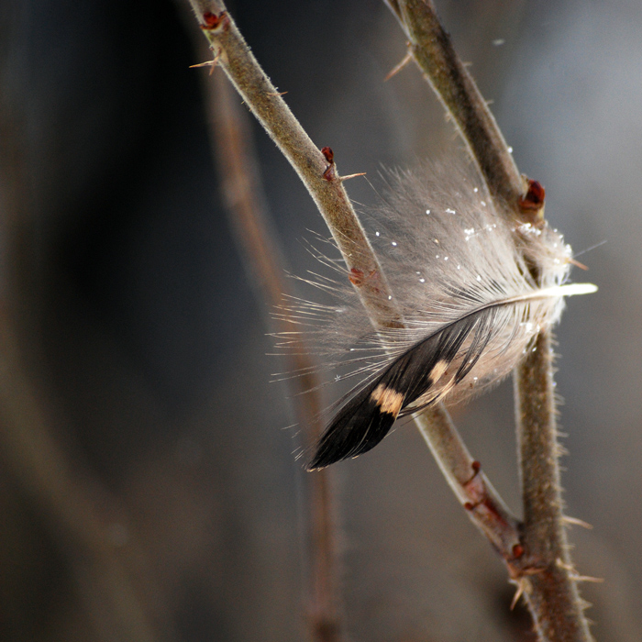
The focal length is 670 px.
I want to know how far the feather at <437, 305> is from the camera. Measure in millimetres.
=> 108 millimetres.
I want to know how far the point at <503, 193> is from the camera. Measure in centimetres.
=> 11.5 centimetres.
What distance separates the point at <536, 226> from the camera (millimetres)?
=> 116 millimetres.
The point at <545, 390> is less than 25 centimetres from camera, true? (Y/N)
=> Y.
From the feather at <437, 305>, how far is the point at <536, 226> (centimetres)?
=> 2.5 centimetres.
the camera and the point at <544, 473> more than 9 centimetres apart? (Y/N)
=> Y.
